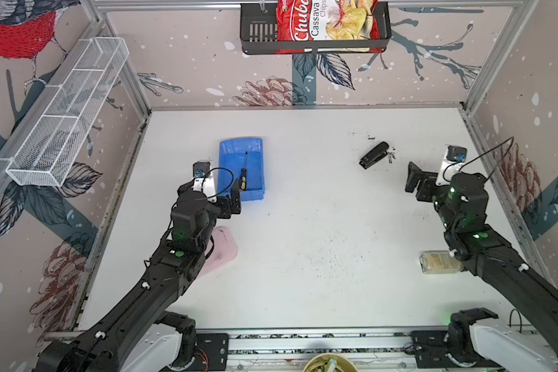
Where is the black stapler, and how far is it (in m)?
(379, 152), 1.060 m
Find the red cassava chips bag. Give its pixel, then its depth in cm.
(304, 11), 89.0 cm
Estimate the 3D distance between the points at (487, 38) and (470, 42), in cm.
5.1
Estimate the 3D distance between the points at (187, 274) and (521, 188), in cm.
96.0
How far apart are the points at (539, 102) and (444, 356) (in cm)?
68.8
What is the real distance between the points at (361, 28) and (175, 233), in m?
0.662
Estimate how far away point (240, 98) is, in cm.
125.4
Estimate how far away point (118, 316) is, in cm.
47.9
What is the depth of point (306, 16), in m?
0.893
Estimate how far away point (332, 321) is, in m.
0.811
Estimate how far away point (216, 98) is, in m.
1.248
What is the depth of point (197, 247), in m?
0.648
